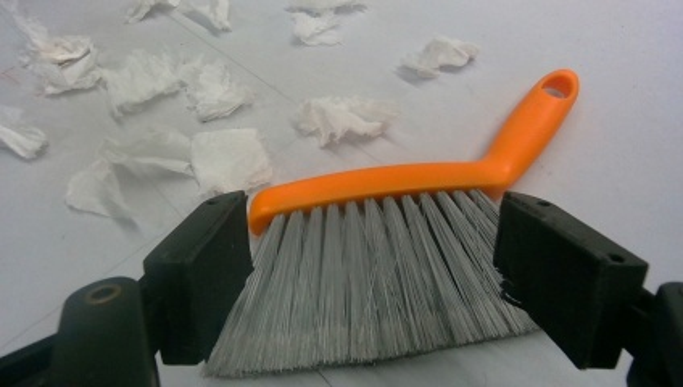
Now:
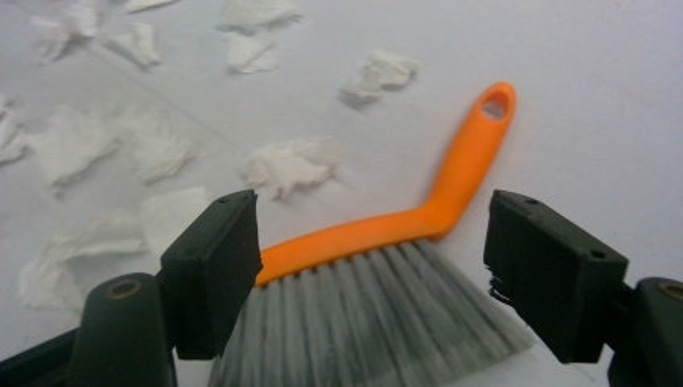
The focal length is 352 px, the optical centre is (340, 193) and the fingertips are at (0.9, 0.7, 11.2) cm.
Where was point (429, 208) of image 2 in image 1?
[486, 164]
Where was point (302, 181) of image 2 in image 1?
[354, 130]
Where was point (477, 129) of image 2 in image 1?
[539, 103]
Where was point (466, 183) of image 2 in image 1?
[526, 146]
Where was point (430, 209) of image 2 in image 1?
[488, 166]
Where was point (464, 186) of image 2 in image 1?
[525, 149]
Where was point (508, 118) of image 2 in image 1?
[571, 98]
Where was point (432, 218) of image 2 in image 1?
[489, 173]
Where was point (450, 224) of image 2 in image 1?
[507, 180]
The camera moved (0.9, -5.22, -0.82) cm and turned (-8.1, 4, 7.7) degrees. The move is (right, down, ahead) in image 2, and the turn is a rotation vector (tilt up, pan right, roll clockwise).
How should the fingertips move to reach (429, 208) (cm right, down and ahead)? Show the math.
Same point in image 1: (486, 164)
Lens distortion: small
Corrected for the turn = (486, 164) rotated by (8.1, -4, -7.7) degrees = (453, 97)
Disparity in y = 97 - 208 = -111 px
Pixels from centre = 97 - 193 = -96 px
Depth = (focal length * move down - pixels from centre * move ahead) / disparity = (352 * (-5.22) - (-96) * (-0.82)) / (-111) = (-1837.44 - 78.72) / (-111) = -1916.16 / (-111) = 17.3 cm
Right of the camera = (x - centre x) * depth / focal length = (429 - 340) * 17.3 / 352 = 4.4 cm
Down from the camera = (y - centre y) * depth / focal length = (208 - 193) * 17.3 / 352 = 0.7 cm
Offset = (right, down, depth) - fingertips = (4.4, 0.7, 17.3) - (0.9, 0.7, 11.2) = (3.5, 0.0, 6.1) cm
Would the fingertips close on that exact spot? no
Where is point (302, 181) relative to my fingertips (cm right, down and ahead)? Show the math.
Same point in image 1: (354, 130)
Lens distortion: small
Corrected for the turn = (354, 130) rotated by (8.1, -4, -7.7) degrees = (317, 77)
Disparity in y = 77 - 181 = -104 px
Pixels from centre = 77 - 193 = -116 px
Depth = (focal length * move down - pixels from centre * move ahead) / disparity = (352 * (-5.22) - (-116) * (-0.82)) / (-104) = (-1837.44 - 95.12) / (-104) = -1932.56 / (-104) = 18.6 cm
Right of the camera = (x - centre x) * depth / focal length = (302 - 340) * 18.6 / 352 = -2.0 cm
Down from the camera = (y - centre y) * depth / focal length = (181 - 193) * 18.6 / 352 = -0.6 cm
Offset = (right, down, depth) - fingertips = (-2.0, -0.6, 18.6) - (0.9, 0.7, 11.2) = (-2.9, -1.3, 7.4) cm
Would the fingertips close on that exact spot? no
